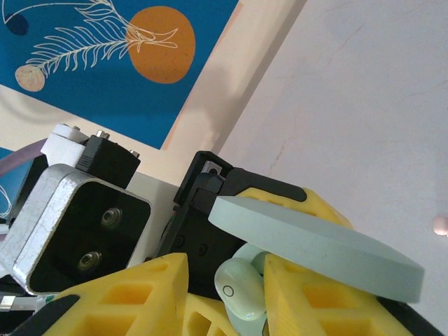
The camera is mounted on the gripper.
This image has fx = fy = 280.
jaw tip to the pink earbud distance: 0.335 m
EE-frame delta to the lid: right by 0.020 m, then up by 0.031 m, then back by 0.021 m
